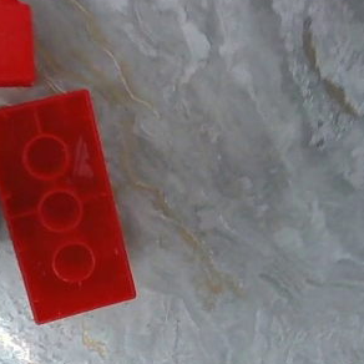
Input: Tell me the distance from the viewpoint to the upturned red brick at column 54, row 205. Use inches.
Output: It's about 5.4 in away.
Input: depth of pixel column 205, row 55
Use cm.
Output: 16.5 cm, roughly.
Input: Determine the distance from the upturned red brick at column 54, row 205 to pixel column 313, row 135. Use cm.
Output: Just about 9.6 cm.
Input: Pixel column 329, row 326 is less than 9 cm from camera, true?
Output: Nope
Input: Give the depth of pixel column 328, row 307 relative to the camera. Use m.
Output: Estimated at 0.194 m.
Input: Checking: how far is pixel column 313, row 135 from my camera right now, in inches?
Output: It's about 7.1 in away.
